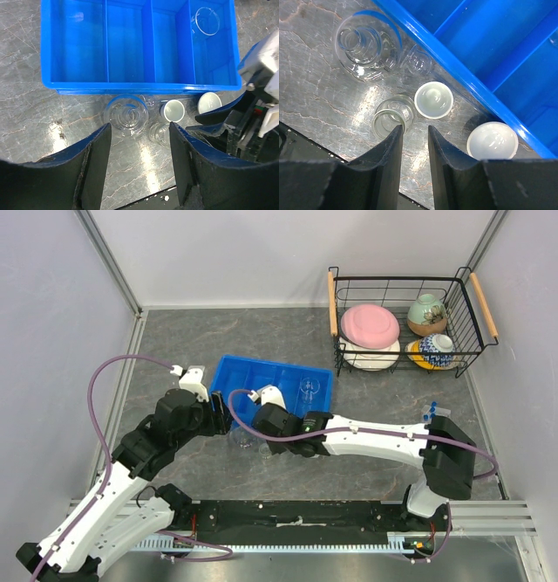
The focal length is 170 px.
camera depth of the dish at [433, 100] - 22.1 centimetres
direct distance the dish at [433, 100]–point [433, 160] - 13.1 centimetres
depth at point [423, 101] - 21.3 centimetres
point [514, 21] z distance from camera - 21.1 centimetres
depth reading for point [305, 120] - 25.7 centimetres
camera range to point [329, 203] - 3.1 centimetres
